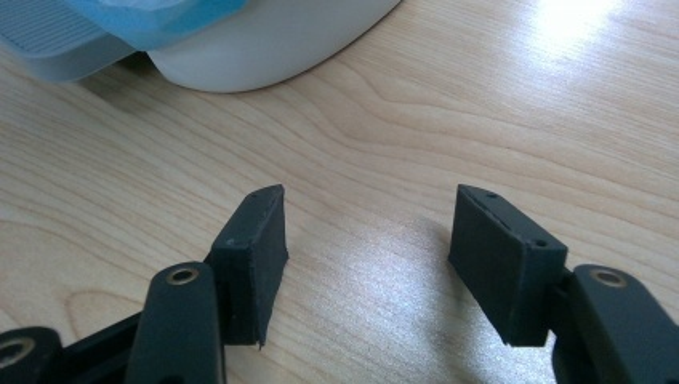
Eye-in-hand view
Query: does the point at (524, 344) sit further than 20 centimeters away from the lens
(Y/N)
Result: N
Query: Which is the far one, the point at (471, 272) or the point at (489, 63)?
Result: The point at (489, 63)
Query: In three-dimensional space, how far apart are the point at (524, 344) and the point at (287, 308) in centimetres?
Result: 6.1 centimeters
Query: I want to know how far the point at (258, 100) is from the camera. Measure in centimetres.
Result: 14.4 centimeters
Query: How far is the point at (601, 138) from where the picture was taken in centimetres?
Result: 13.2 centimeters
